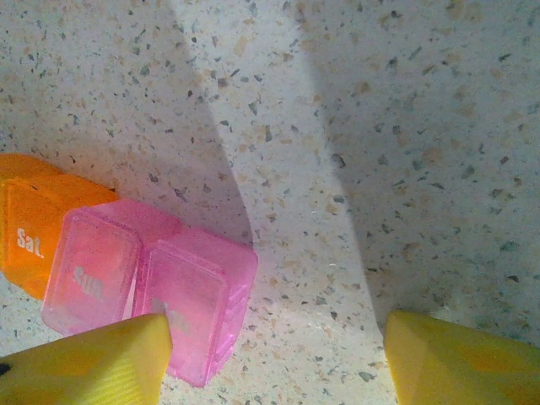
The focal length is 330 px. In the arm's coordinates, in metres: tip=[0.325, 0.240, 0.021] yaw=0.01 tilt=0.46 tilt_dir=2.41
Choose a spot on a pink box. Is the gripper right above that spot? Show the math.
Pink box: pixel (161, 288)
Going straight down, the gripper lands at: (289, 310)
Gap right in the picture: about -0.029 m
Gap up in the picture: about 0.012 m
Picture right, in the arm's axes = (cos(yaw), sin(yaw)) = (cos(0.01), sin(0.01)) = (1.000, 0.010)
Picture up, in the arm's axes = (-sin(yaw), cos(yaw)) = (-0.010, 1.000)
Move = gap right * picture right + gap up * picture up = -0.029 * (1.000, 0.010) + 0.012 * (-0.010, 1.000) = (-0.029, 0.012) m
Goal = tip + move = (0.325, 0.240) + (-0.029, 0.012) = (0.296, 0.252) m
Length of the move = sqrt((-0.029)^2 + 0.012^2) = 0.031 m
Lined up (within 0.02 m)? 0.031 >= 0.02, so no
